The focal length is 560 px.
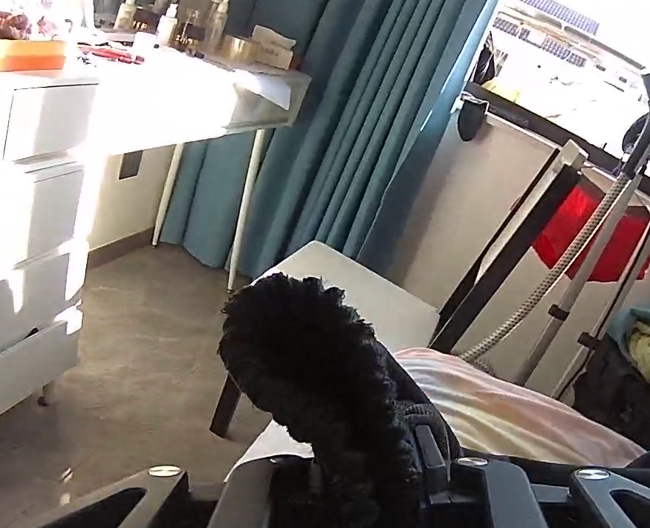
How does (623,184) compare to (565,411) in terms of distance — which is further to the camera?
(623,184)

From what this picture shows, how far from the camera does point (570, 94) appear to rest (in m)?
1.674

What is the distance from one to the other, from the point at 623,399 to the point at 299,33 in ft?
4.805

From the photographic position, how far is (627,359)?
1.362 meters

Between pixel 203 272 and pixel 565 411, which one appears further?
pixel 203 272

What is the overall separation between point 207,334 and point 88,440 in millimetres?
572

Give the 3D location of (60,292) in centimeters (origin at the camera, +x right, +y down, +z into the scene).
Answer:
(-54.7, 5.0, 105.3)

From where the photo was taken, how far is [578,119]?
5.503 ft

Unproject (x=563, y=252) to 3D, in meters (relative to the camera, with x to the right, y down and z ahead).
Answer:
(0.551, -0.031, 1.208)

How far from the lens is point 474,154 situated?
1689 millimetres

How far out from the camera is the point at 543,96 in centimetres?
171.3

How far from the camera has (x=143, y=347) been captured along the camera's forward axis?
1515 mm

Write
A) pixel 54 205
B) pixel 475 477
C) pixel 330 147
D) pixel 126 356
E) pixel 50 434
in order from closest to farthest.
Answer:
pixel 475 477
pixel 54 205
pixel 50 434
pixel 126 356
pixel 330 147

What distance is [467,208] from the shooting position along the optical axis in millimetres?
1737

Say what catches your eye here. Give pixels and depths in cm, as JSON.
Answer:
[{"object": "grey floor", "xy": [136, 350], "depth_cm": 148.9}, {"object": "cluttered vanity tabletop", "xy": [195, 90], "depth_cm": 119.2}]

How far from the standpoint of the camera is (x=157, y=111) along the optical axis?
1.113m

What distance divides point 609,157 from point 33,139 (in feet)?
5.047

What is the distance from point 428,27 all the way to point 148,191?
1.084 metres
